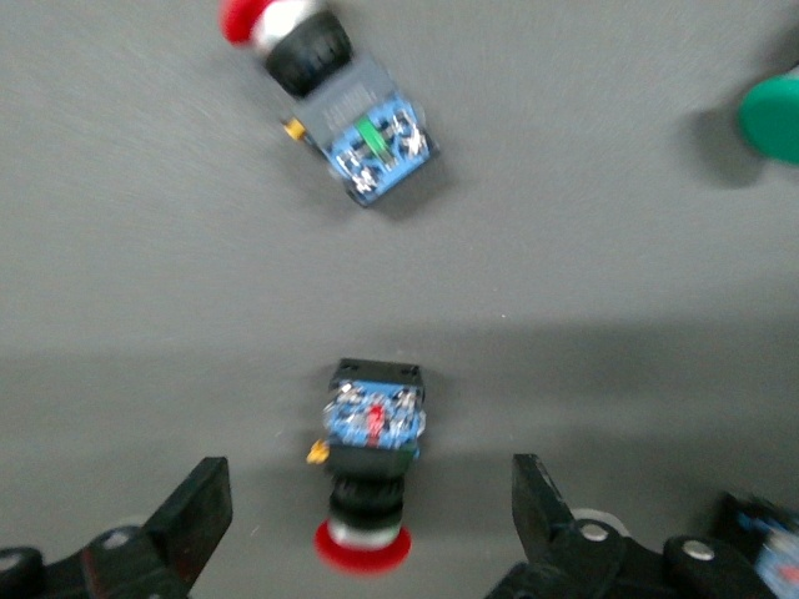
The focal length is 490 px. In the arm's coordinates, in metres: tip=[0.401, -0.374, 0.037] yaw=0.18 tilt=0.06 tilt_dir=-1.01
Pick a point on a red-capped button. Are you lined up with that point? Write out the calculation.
Red-capped button: at (365, 481)
Spot straight below the gripper: (374, 465)
Gap right in the picture ≈ -0.004 m
Gap up in the picture ≈ -0.007 m
Picture right, in the arm's axes = (cos(yaw), sin(yaw)) = (cos(0.18), sin(0.18)) = (0.984, 0.179)
Picture up, in the arm's axes = (-sin(yaw), cos(yaw)) = (-0.179, 0.984)
Move = gap right * picture right + gap up * picture up = -0.004 * (0.984, 0.179) + (-0.007) * (-0.179, 0.984) = (-0.003, -0.008) m
New position = tip + move = (0.401, -0.374) + (-0.003, -0.008) = (0.398, -0.382) m
Length of the move = sqrt((-0.003)^2 + (-0.008)^2) = 0.009 m
Lined up (within 0.02 m)? 0.009 < 0.02, so yes
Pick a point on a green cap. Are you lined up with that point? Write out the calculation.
Green cap: at (774, 112)
Spot straight below the gripper: (374, 465)
Gap right in the picture ≈ 0.145 m
Gap up in the picture ≈ 0.124 m
Picture right, in the arm's axes = (cos(yaw), sin(yaw)) = (cos(0.18), sin(0.18)) = (0.984, 0.179)
Picture up, in the arm's axes = (-sin(yaw), cos(yaw)) = (-0.179, 0.984)
Move = gap right * picture right + gap up * picture up = 0.145 * (0.984, 0.179) + 0.124 * (-0.179, 0.984) = (0.120, 0.148) m
New position = tip + move = (0.401, -0.374) + (0.120, 0.148) = (0.521, -0.226) m
Length of the move = sqrt(0.120^2 + 0.148^2) = 0.191 m
Lined up (within 0.02 m)? 0.191 >= 0.02, so no
